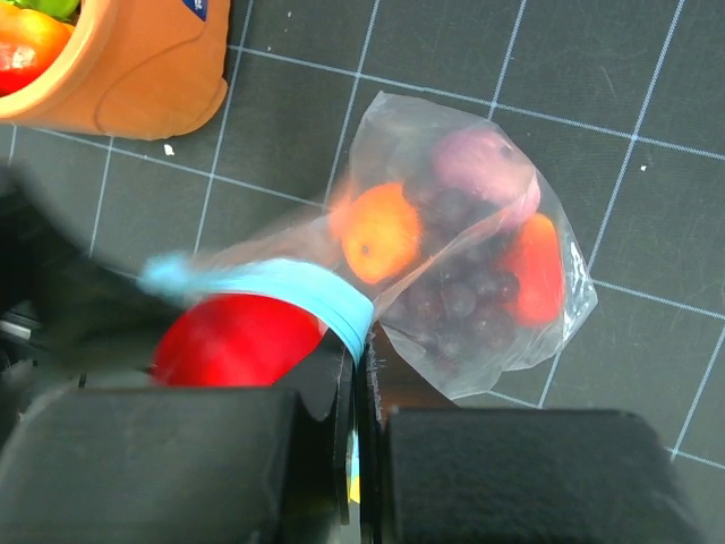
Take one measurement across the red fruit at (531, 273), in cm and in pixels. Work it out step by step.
Actual span ≈ 7.8 cm
Opposite edges: (524, 223), (539, 325)
Span in pixels = √((539 − 524)² + (325 − 223)²) = 103 px
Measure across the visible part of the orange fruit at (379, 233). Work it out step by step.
Actual span ≈ 5.9 cm
Opposite edges: (344, 251), (417, 214)
Span in pixels = √((417 − 344)² + (251 − 214)²) = 82 px
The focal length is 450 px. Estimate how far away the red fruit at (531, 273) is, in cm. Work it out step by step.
Distance from the camera = focal length × actual span / span in pixels = 450 × 7.8 / 103 = 34.1 cm
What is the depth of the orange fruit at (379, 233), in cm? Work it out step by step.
Distance from the camera = focal length × actual span / span in pixels = 450 × 5.9 / 82 = 32.4 cm
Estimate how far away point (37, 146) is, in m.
0.413
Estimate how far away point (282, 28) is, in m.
0.361
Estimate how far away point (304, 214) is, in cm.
37.2
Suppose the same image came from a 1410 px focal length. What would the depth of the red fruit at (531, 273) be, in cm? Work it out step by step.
Distance from the camera = focal length × actual span / span in pixels = 1410 × 7.8 / 103 = 106.8 cm
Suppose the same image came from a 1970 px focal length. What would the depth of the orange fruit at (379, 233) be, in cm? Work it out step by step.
Distance from the camera = focal length × actual span / span in pixels = 1970 × 5.9 / 82 = 141.7 cm
